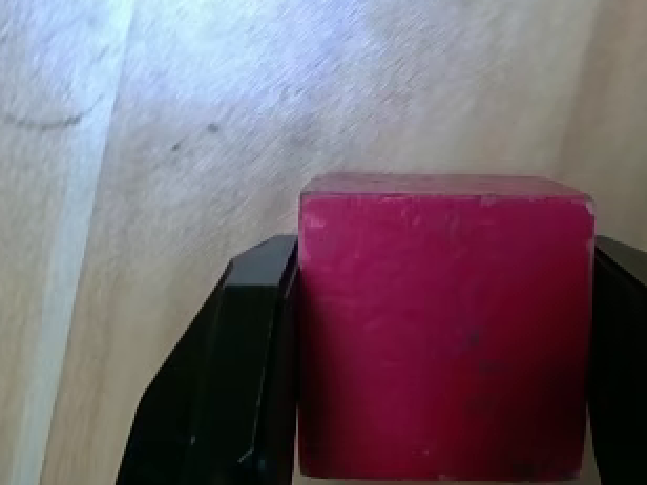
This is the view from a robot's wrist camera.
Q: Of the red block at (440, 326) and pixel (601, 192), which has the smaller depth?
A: The red block at (440, 326)
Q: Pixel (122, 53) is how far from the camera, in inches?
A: 6.0 in
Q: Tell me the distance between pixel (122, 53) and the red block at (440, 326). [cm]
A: 8.1 cm
